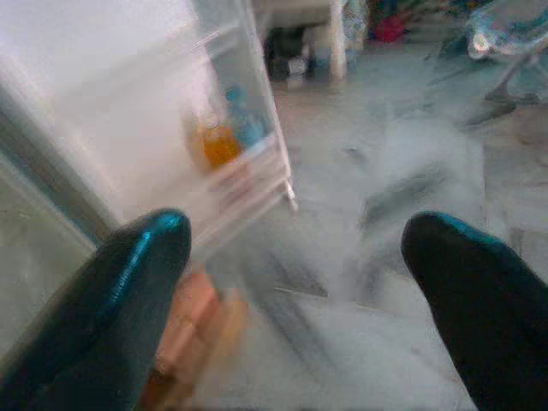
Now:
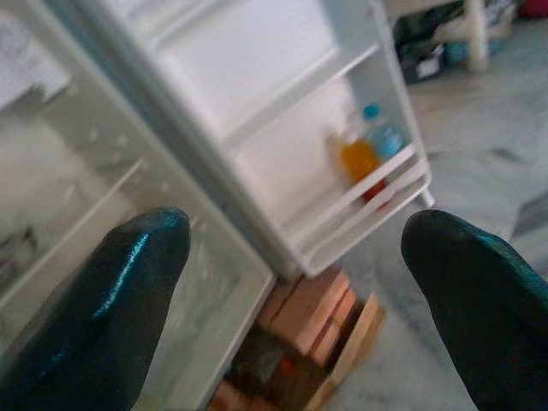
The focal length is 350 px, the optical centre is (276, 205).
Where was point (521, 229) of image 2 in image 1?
[365, 222]
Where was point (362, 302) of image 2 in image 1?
[223, 296]
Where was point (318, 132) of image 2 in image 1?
[176, 110]
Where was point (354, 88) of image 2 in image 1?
[216, 68]
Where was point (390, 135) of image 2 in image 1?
[251, 122]
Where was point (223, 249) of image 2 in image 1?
[55, 241]
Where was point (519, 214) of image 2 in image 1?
[364, 207]
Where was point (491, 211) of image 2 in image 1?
[342, 204]
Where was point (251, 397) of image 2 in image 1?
out of view
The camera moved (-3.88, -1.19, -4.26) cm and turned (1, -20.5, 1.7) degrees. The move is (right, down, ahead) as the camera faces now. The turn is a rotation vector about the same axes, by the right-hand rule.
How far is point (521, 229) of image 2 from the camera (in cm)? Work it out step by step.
In image 1: (365, 222)
Lens distortion: small
Without the rotation = (365, 222) rotated by (-1, 20.5, -1.7) degrees = (520, 227)
Disparity in y = 227 - 229 = -2 px, too small to triangulate
Estimated depth ~ 83.4 cm
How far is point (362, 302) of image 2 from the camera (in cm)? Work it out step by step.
In image 1: (223, 296)
Lens distortion: small
Without the rotation = (223, 296) rotated by (-1, 20.5, -1.7) degrees = (353, 303)
Disparity in x = 353 - 362 = -9 px, too small to triangulate
Estimated depth ~ 88.3 cm
